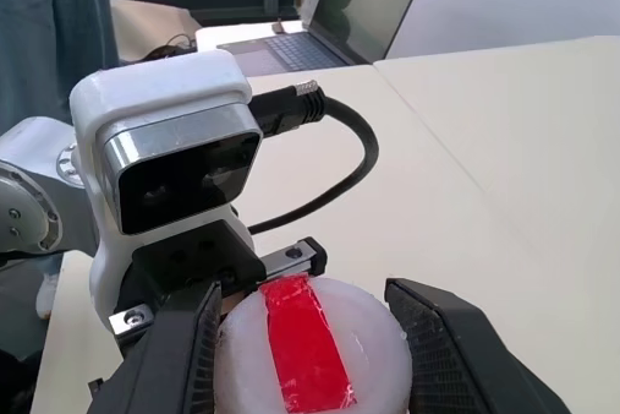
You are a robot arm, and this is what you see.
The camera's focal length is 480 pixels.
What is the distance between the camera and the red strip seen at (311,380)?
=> Approx. 8.2 centimeters.
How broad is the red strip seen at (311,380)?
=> Approx. 1.2 centimeters.
